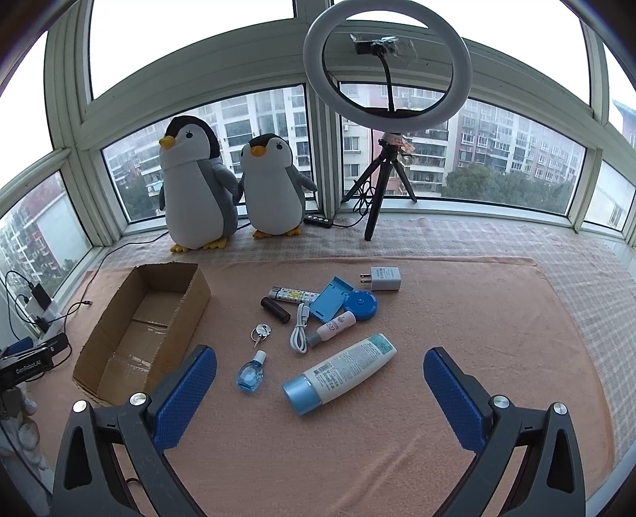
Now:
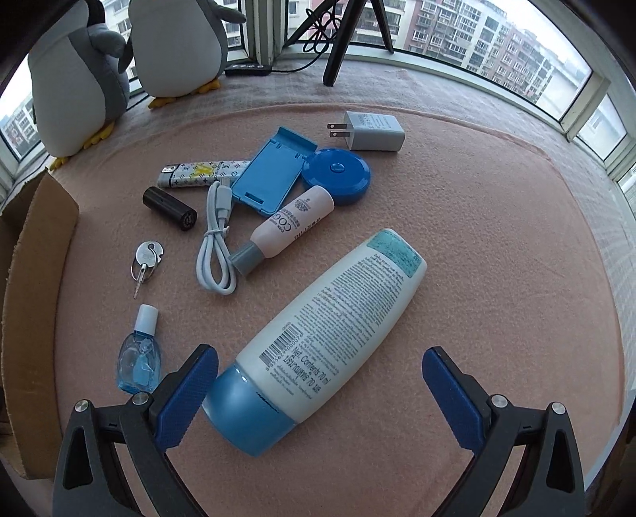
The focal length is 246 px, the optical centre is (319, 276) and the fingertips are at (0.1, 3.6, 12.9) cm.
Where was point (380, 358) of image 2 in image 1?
[366, 388]
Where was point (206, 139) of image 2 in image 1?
[294, 274]
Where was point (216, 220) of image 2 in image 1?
[300, 321]
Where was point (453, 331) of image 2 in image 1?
[409, 382]
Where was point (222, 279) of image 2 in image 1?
[301, 346]
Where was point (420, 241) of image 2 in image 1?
[398, 339]
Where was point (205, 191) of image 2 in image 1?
[295, 305]
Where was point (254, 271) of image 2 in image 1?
[316, 346]
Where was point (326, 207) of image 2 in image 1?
[351, 321]
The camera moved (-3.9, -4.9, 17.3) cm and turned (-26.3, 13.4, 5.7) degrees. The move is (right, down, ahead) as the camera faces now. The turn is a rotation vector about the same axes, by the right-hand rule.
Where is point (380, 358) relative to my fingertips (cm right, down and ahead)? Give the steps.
Same point in image 1: (366, 388)
Lens distortion: too large to triangulate
Estimated depth ≈ 13.2 cm
Right of the camera ≈ 3.5 cm
Down from the camera ≈ 4.7 cm
Offset = (right, down, depth) − fingertips = (3.5, 4.7, 13.2) − (0.1, 3.6, 12.9) = (3.4, 1.1, 0.3) cm
Would the fingertips close on that exact spot? maybe
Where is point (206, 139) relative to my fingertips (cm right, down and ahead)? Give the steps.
Same point in image 1: (294, 274)
Lens distortion: too large to triangulate
Estimated depth ≈ 18.6 cm
Right of the camera ≈ -10.6 cm
Down from the camera ≈ -12.7 cm
Offset = (right, down, depth) − fingertips = (-10.6, -12.7, 18.6) − (0.1, 3.6, 12.9) = (-10.7, -16.3, 5.7) cm
Would the fingertips close on that exact spot? no
